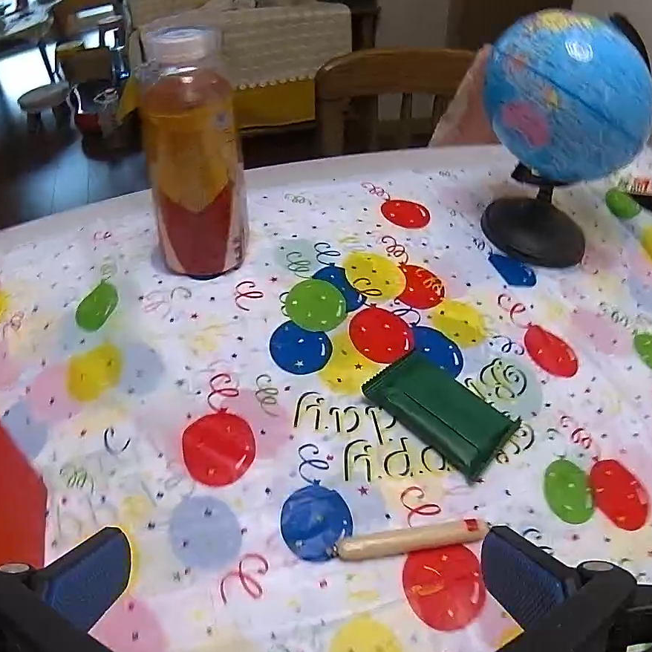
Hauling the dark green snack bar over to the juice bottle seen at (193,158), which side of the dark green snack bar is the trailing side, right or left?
right

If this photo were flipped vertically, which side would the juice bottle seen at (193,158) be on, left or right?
left

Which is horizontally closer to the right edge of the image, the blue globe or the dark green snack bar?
the blue globe

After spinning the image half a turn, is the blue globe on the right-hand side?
no

